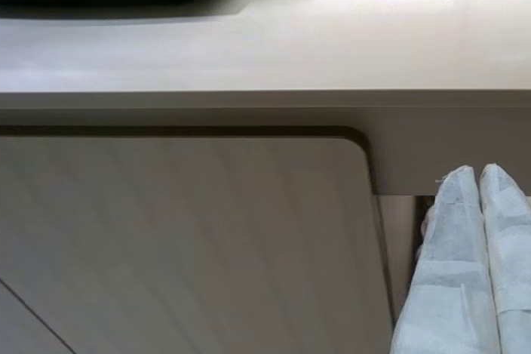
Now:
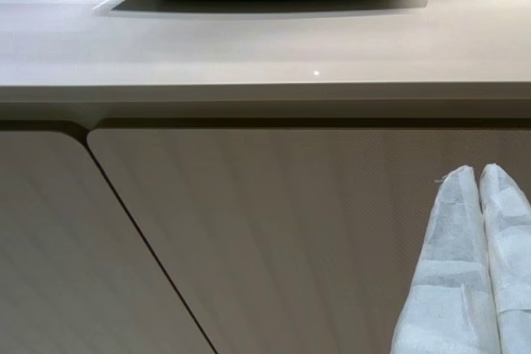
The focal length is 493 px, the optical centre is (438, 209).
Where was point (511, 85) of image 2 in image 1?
[268, 94]
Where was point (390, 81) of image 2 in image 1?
[151, 91]
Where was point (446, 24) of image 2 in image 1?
[248, 32]
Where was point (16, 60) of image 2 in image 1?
out of view
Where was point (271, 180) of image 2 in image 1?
[69, 186]
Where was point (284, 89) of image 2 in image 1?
[51, 98]
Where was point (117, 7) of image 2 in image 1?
out of view
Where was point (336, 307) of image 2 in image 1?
[178, 311]
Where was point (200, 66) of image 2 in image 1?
out of view
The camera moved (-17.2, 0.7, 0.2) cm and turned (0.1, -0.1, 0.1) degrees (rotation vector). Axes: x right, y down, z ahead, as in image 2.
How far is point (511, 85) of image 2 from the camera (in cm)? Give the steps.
Same point in image 1: (268, 94)
Lens distortion: small
Without the rotation = (268, 94) rotated by (-0.1, 0.1, -0.1) degrees = (269, 95)
Disparity in x = 269 - 511 = -242 px
Pixels from centre = 269 - 438 = -169 px
Depth = (focal length * move right - pixels from centre * move ahead) / disparity = (493 * (-17.2) - (-169) * 0.2) / (-242) = (-8479.6 - (-33.8)) / (-242) = -8445.8 / (-242) = 34.9 cm
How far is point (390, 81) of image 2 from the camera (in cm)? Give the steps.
Same point in image 1: (151, 91)
Lens distortion: small
Without the rotation = (151, 91) rotated by (-0.1, 0.1, -0.1) degrees = (152, 93)
Disparity in x = 152 - 390 = -238 px
Pixels from centre = 152 - 438 = -286 px
Depth = (focal length * move right - pixels from centre * move ahead) / disparity = (493 * (-17.2) - (-286) * 0.2) / (-238) = (-8479.6 - (-57.2)) / (-238) = -8422.4 / (-238) = 35.4 cm
